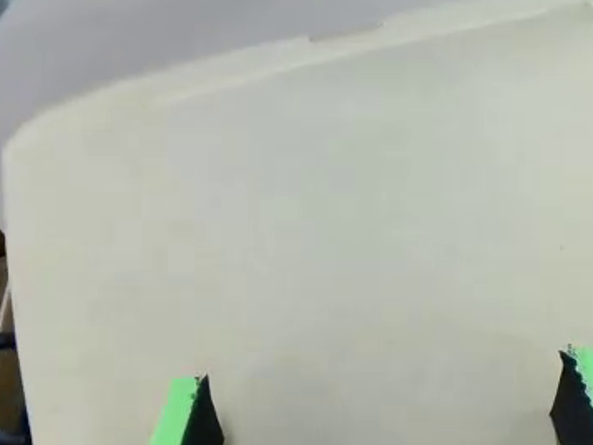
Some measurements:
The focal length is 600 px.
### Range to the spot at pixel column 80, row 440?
0.142 meters or so.

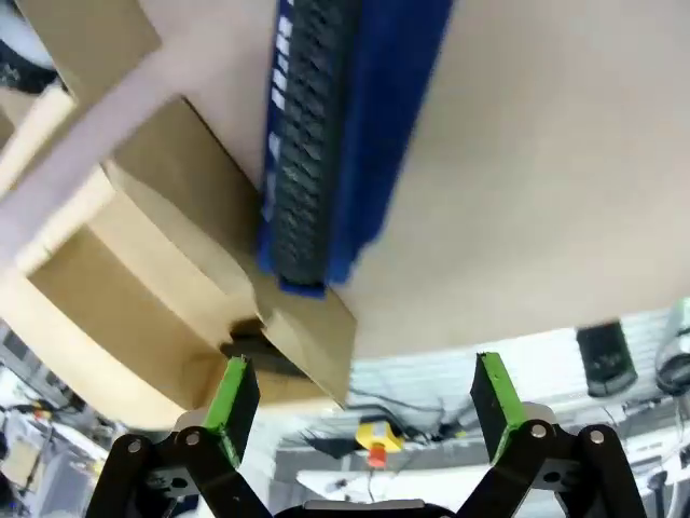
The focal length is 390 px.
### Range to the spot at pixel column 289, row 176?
0.148 meters or so.

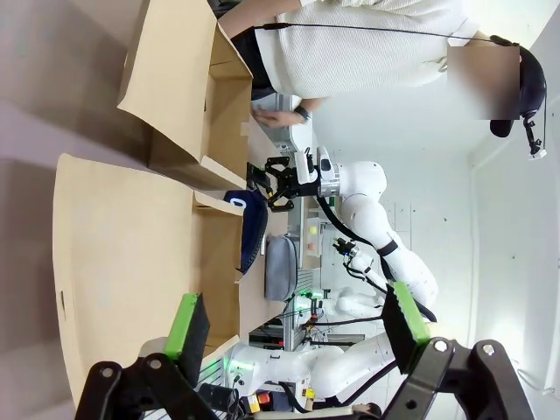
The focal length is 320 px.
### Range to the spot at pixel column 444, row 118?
2.711 meters or so.

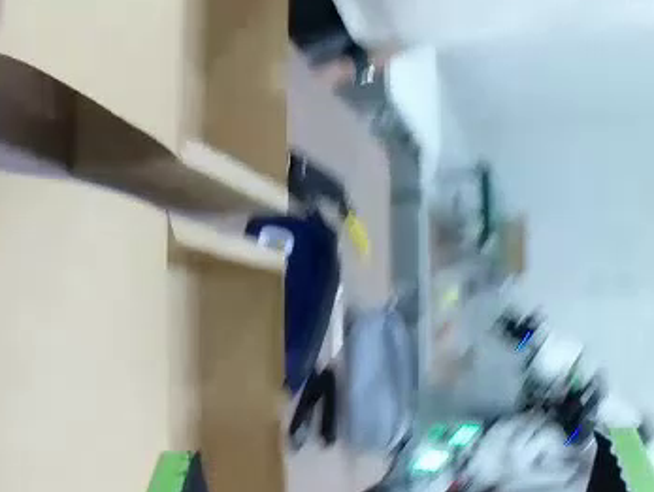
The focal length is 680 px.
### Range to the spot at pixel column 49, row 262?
0.304 meters or so.

